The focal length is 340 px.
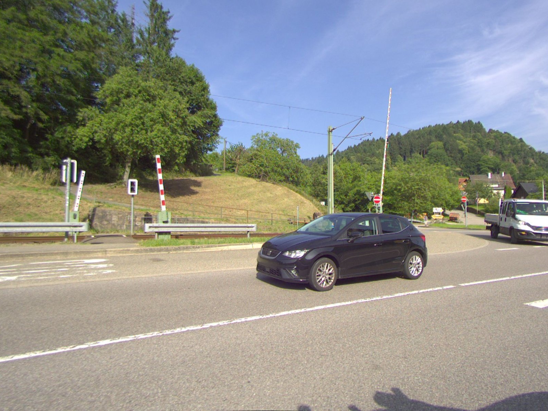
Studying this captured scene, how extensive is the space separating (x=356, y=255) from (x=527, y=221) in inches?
562

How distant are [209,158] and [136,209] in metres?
25.3

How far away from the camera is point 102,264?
822 cm

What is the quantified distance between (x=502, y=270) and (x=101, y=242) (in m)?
12.7

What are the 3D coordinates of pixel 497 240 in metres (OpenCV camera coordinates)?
(11.39, 1.70, 17.41)

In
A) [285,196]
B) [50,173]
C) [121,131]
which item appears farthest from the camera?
[285,196]

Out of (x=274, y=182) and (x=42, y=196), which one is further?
(x=274, y=182)

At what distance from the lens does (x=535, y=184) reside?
70.3m

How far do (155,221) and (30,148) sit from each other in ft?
43.5

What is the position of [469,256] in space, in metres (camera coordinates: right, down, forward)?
(6.47, 1.63, 11.30)

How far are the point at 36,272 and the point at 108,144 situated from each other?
21263 millimetres

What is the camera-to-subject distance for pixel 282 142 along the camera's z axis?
59312 millimetres

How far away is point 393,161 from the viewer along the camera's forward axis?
2617 inches

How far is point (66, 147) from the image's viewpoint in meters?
28.2

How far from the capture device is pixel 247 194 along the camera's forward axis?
35051 millimetres

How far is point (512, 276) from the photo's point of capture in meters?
7.84

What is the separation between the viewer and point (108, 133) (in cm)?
2562

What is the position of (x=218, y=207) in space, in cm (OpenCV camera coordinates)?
(-465, 13, 2813)

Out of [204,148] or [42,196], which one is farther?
[204,148]

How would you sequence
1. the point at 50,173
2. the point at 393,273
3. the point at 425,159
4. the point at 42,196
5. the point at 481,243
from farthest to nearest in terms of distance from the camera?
the point at 425,159, the point at 50,173, the point at 42,196, the point at 481,243, the point at 393,273

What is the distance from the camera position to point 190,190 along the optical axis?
30906 millimetres

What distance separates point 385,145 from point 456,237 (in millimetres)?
12761

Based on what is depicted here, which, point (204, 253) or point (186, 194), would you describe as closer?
point (204, 253)
